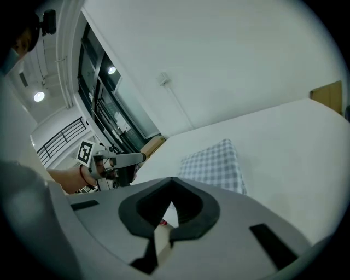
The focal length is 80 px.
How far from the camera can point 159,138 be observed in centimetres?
86.9

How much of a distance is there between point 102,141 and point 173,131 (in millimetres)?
3671

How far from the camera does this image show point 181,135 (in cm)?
73.5

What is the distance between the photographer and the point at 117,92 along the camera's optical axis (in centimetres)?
138.6

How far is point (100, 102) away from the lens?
1805 millimetres

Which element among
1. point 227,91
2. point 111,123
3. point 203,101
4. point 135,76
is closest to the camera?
point 227,91

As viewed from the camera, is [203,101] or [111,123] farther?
[111,123]

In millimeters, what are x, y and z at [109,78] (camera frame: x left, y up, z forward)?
(1404, 1324, 1307)

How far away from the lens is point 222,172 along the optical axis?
0.224 metres

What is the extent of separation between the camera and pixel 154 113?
83.3 centimetres

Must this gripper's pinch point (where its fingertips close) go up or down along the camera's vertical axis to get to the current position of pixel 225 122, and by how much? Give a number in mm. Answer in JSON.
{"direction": "up", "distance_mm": 155}

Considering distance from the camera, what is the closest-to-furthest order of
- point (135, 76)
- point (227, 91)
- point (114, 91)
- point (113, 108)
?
point (227, 91) → point (135, 76) → point (114, 91) → point (113, 108)

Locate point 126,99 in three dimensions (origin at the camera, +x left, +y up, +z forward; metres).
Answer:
(0.892, 0.738, 1.374)

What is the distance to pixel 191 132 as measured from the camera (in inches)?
26.56

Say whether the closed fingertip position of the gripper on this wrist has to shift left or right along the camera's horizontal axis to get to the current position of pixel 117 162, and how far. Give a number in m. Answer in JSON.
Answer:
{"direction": "left", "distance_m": 0.119}

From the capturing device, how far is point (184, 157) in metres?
0.432

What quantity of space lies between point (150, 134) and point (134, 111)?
0.553 m

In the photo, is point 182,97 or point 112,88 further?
point 112,88

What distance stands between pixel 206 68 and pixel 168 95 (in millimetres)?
364

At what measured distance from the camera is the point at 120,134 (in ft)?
6.915

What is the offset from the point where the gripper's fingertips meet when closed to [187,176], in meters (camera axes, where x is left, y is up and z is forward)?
(-0.063, -0.096, 0.193)

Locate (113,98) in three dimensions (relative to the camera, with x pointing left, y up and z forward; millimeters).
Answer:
(1265, 821, 1410)

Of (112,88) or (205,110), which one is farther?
(112,88)

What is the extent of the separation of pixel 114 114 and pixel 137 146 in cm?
106.1

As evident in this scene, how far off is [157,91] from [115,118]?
6.152 ft

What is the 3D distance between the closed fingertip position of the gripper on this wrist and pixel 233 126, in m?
0.452

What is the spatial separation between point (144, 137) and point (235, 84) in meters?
1.742
